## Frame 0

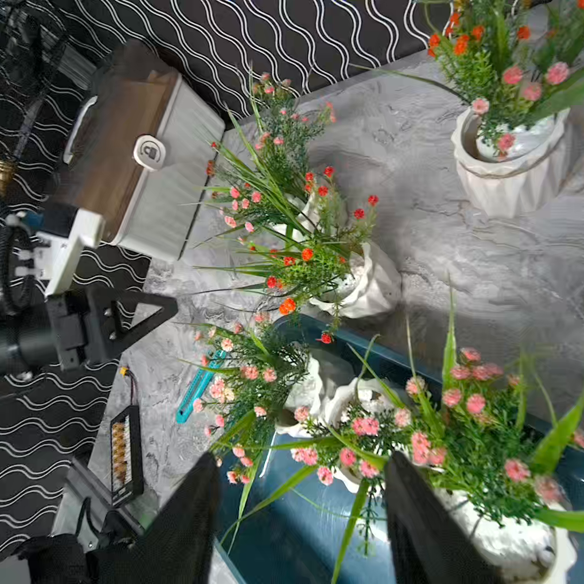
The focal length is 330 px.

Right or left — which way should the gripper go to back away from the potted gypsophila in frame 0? left
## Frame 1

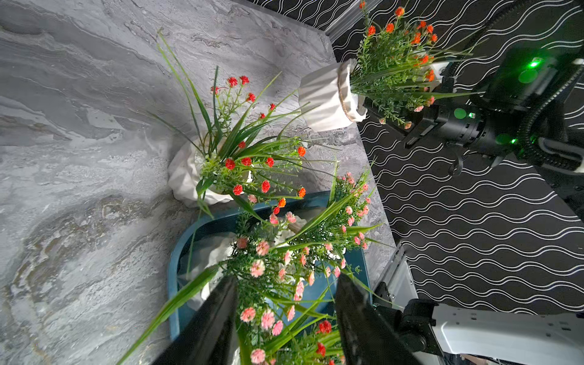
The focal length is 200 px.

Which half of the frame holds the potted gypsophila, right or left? right
